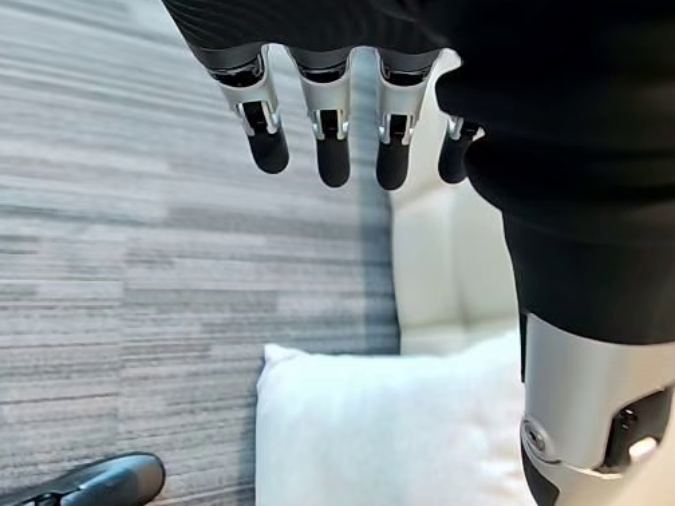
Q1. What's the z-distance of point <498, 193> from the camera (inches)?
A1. 2.4 inches.

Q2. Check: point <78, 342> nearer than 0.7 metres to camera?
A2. yes

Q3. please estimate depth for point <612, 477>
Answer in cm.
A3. 6.8 centimetres from the camera.

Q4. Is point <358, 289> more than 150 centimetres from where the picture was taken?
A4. no

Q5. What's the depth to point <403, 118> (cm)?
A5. It's roughly 15.4 centimetres from the lens.

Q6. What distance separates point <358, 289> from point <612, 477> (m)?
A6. They're about 0.614 metres apart.

